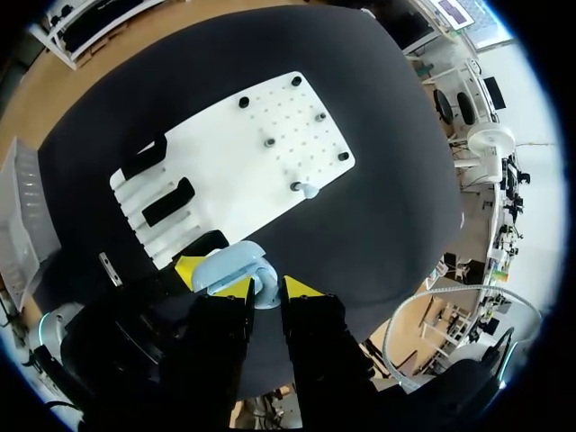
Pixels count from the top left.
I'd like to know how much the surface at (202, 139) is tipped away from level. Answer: around 1 degree
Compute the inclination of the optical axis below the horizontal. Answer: around 72 degrees
